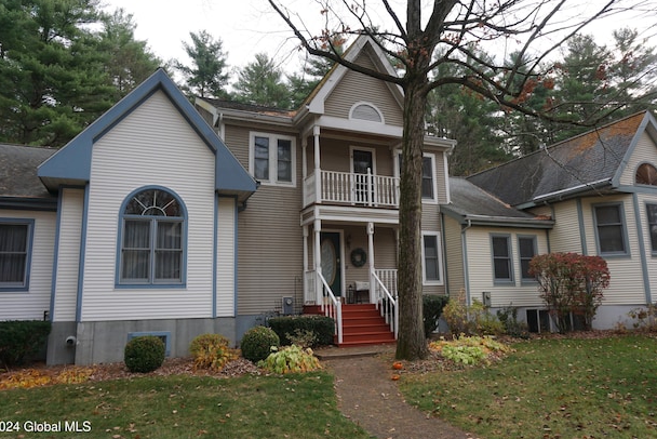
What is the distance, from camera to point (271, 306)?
13.4m

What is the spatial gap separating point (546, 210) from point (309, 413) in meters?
14.3

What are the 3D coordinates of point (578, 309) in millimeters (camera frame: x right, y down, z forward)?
(7733, 2789, 13892)

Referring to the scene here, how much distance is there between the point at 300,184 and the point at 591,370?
940 centimetres

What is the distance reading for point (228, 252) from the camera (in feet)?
38.0

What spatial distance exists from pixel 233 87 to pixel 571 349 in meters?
27.0

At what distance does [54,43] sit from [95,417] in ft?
71.4

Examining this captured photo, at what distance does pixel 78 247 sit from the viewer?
1035 cm

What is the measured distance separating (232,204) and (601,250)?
12514 millimetres

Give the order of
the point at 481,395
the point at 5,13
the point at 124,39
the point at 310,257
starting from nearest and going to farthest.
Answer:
the point at 481,395, the point at 310,257, the point at 5,13, the point at 124,39

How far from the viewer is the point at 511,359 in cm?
969

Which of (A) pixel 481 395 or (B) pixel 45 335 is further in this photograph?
(B) pixel 45 335

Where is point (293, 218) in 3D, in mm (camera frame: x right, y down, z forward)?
(-1129, -18, 14346)

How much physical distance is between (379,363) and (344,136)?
27.0ft

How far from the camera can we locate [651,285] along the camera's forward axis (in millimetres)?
14754

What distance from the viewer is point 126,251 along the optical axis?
414 inches

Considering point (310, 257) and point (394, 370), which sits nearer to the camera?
point (394, 370)

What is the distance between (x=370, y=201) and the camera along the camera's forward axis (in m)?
14.4

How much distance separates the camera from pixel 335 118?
46.7 ft

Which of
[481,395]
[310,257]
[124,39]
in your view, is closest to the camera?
[481,395]

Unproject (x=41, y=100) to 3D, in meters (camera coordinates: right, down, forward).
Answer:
(-13.92, -5.79, 21.60)

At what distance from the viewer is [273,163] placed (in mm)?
14442

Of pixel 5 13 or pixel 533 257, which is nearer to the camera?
pixel 533 257
